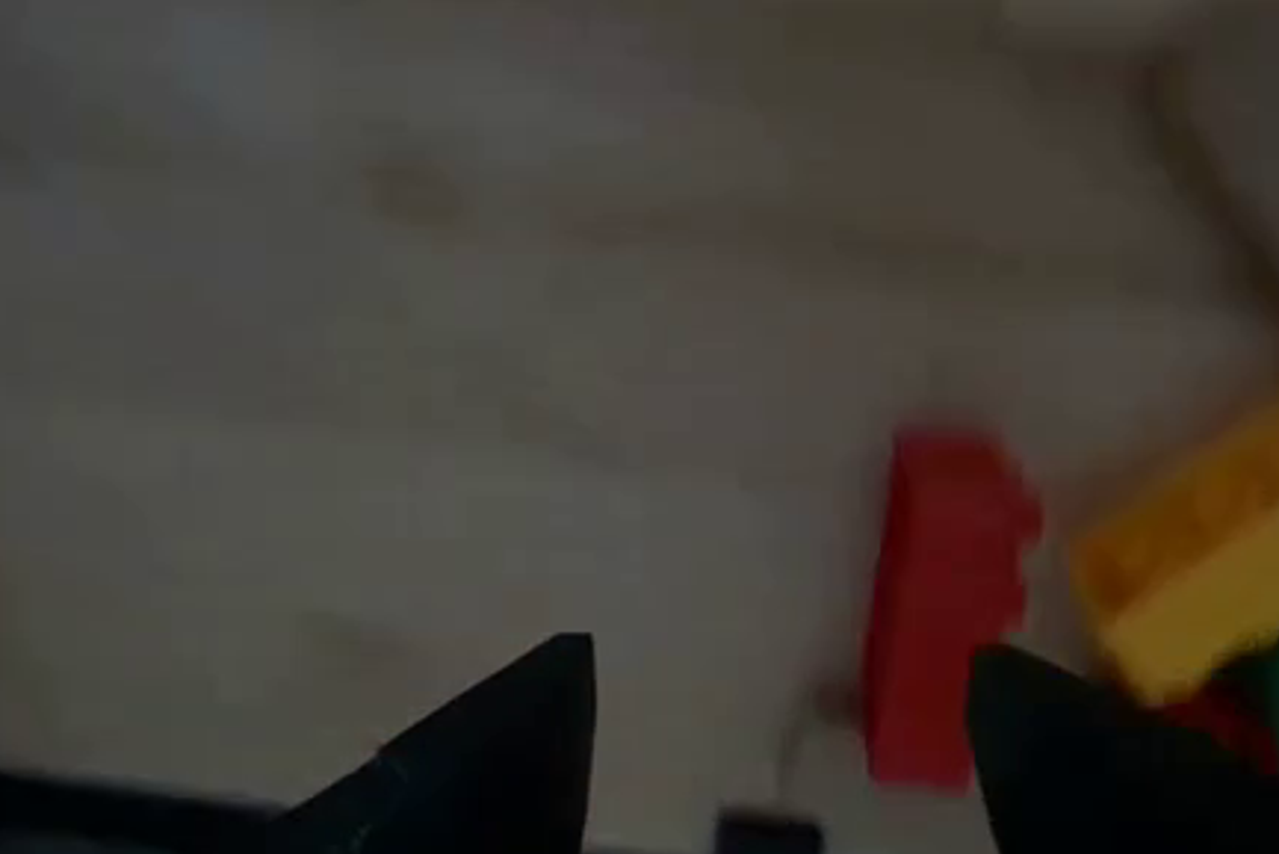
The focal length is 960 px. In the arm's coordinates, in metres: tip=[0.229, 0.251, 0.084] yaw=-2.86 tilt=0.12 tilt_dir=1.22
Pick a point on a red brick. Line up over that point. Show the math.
Red brick: at (946, 636)
Where the gripper would land: (786, 400)
Offset right in the picture ≈ 0.030 m
Offset up in the picture ≈ -0.033 m
Picture right, in the arm's axes = (cos(yaw), sin(yaw)) = (cos(-2.86), sin(-2.86)) = (-0.961, -0.278)
Picture up, in the arm's axes = (-sin(yaw), cos(yaw)) = (0.278, -0.961)
Move = offset right * picture right + offset up * picture up = 0.030 * (-0.961, -0.278) + (-0.033) * (0.278, -0.961) = (-0.038, 0.023) m
New position = tip + move = (0.229, 0.251) + (-0.038, 0.023) = (0.191, 0.274) m
Distance to move = sqrt((-0.038)^2 + 0.023^2) = 0.044 m
Lined up before moving (within 0.02 m)? 0.044 >= 0.02, so no
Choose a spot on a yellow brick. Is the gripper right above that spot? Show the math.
Yellow brick: at (1268, 533)
Where the gripper would land: (786, 400)
Offset right in the picture ≈ 0.081 m
Offset up in the picture ≈ -0.010 m
Picture right, in the arm's axes = (cos(yaw), sin(yaw)) = (cos(-2.86), sin(-2.86)) = (-0.961, -0.278)
Picture up, in the arm's axes = (-sin(yaw), cos(yaw)) = (0.278, -0.961)
Move = offset right * picture right + offset up * picture up = 0.081 * (-0.961, -0.278) + (-0.010) * (0.278, -0.961) = (-0.081, -0.013) m
New position = tip + move = (0.229, 0.251) + (-0.081, -0.013) = (0.148, 0.238) m
Distance to move = sqrt((-0.081)^2 + (-0.013)^2) = 0.082 m
Lined up (within 0.02 m)? 0.082 >= 0.02, so no
